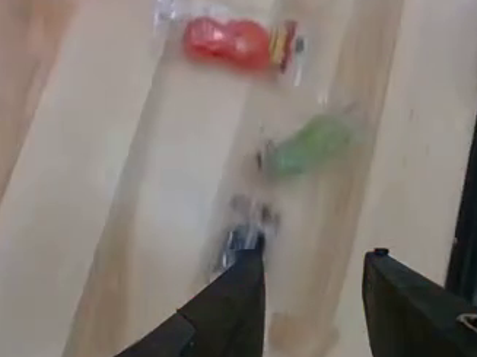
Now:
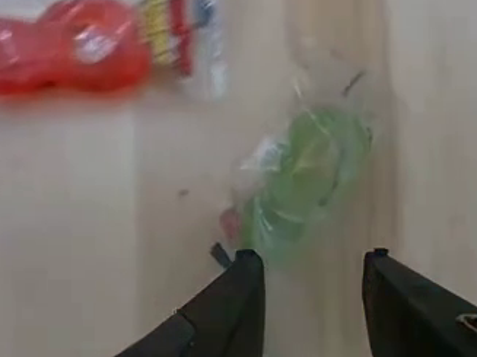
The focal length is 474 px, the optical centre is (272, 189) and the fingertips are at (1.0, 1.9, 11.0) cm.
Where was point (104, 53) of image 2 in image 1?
[249, 49]
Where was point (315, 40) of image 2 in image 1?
[341, 82]
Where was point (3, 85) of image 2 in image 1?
[200, 48]
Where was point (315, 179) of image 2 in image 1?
[316, 147]
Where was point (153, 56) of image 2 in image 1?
[272, 58]
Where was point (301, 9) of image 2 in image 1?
[344, 61]
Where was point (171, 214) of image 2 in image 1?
[250, 135]
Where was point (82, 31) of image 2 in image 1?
[242, 36]
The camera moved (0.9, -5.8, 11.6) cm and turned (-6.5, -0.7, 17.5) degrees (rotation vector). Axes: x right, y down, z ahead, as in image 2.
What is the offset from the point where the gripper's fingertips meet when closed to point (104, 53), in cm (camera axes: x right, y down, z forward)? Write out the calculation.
Same point in image 1: (249, 49)
Lens distortion: small
With the camera's turn undone = (249, 49) rotated by (6.5, 0.7, -17.5) degrees = (203, 3)
Shift in x = 203 - 104 = 99 px
Pixels from centre = 203 - 272 = -69 px
Depth = (focal length * move right - pixels from centre * move ahead) / shift = (474 * 0.9 - (-69) * 11.6) / 99 = (426.6 - (-800.4)) / 99 = 1227 / 99 = 12.4 cm
Right of the camera = (x - centre x) * depth / focal length = (104 - 272) * 12.4 / 474 = -4.4 cm
Down from the camera = (y - centre y) * depth / focal length = (53 - 189) * 12.4 / 474 = -3.6 cm
From the fingertips = (right, down, depth) - fingertips = (-4.4, -3.6, 12.4) - (1.0, 1.9, 11.0) = (-5.4, -5.5, 1.4) cm
Between the fingers? no
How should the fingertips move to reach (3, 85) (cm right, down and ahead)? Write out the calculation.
Same point in image 1: (200, 48)
Lens distortion: small
With the camera's turn undone = (200, 48) rotated by (6.5, 0.7, -17.5) degrees = (154, 17)
Shift in x = 154 - 3 = 151 px
Pixels from centre = 154 - 272 = -118 px
Depth = (focal length * move right - pixels from centre * move ahead) / shift = (474 * 0.9 - (-118) * 11.6) / 151 = (426.6 - (-1368.8)) / 151 = 1795.4 / 151 = 11.9 cm
Right of the camera = (x - centre x) * depth / focal length = (3 - 272) * 11.9 / 474 = -6.8 cm
Down from the camera = (y - centre y) * depth / focal length = (85 - 189) * 11.9 / 474 = -2.6 cm
From the fingertips = (right, down, depth) - fingertips = (-6.8, -2.6, 11.9) - (1.0, 1.9, 11.0) = (-7.8, -4.5, 0.9) cm
Between the fingers? no
